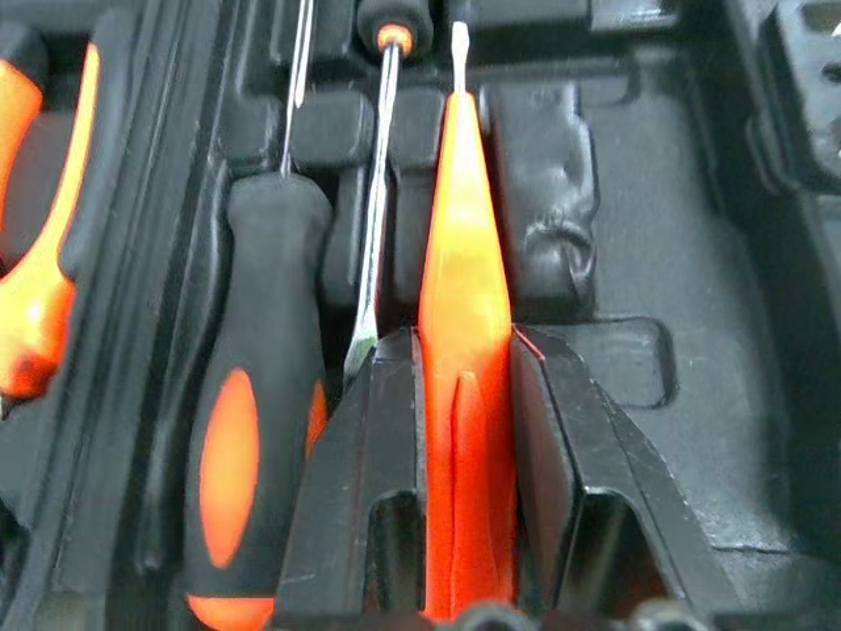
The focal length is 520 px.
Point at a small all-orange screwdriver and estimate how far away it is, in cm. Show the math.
Location: (463, 303)
Endpoints: (418, 322), (511, 319)
Size in pixels = sqrt((511 - 418)^2 + (322 - 319)^2) = 93 px
True size: about 1.7 cm
Depth = focal length * true size / size in pixels = 520 * 1.7 / 93 = 9.5 cm
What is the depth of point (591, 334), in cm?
11.0
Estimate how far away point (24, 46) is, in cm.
14.1
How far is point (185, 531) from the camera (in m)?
0.10
